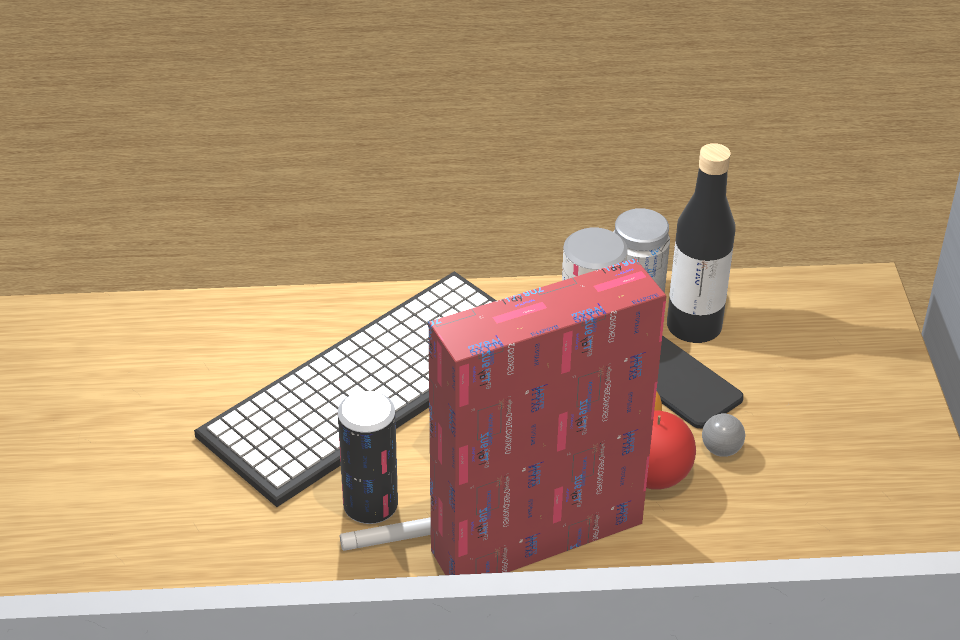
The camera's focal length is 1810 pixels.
the box near (542, 419)–the keyboard near (307, 398) distance (m): 0.35
closest between the box near (542, 419) and the keyboard near (307, 398): box
more distant of the can near (368, 456) / the spot at pixel (533, 240): spot at pixel (533, 240)
more remote of the ball near (723, 435) and the spot at pixel (604, 293): ball near (723, 435)
3D distance between the ball near (723, 435) and the can near (368, 456) (m): 0.36
the spot at pixel (710, 298) distance from viewpoint (m): 1.89
